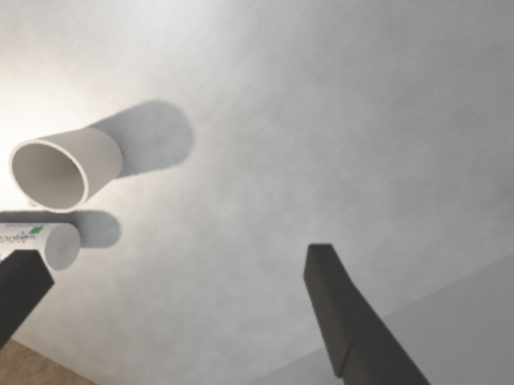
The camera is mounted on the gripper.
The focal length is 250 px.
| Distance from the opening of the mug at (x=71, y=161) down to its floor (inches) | 2.9 in |
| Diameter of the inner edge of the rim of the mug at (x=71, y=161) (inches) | 2.7 in |
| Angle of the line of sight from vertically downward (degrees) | 24 degrees |
